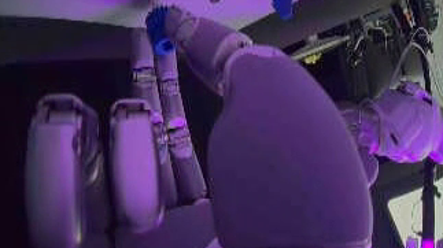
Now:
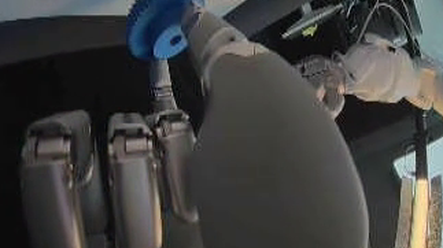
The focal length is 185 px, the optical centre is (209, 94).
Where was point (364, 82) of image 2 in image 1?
[399, 148]
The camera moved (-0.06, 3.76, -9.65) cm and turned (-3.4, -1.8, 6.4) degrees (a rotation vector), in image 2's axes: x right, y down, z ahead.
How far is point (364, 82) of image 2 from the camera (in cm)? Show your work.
Same point in image 1: (399, 148)
Lens distortion: too large to triangulate
Estimated depth ≈ 26.3 cm
